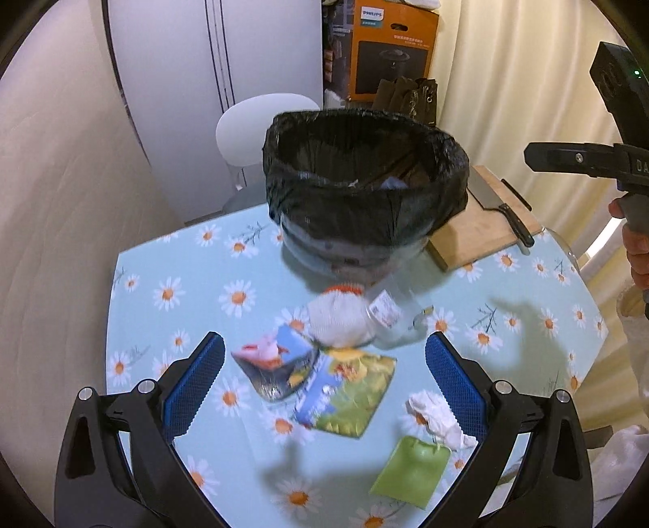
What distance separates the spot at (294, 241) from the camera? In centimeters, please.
~32.5 centimeters.
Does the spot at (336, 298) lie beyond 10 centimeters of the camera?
Yes.
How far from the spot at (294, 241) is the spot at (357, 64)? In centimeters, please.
~95.8 centimeters.
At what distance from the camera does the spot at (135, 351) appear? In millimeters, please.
~292 millimeters.
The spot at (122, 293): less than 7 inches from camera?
No.
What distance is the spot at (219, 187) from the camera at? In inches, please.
~52.7 inches.
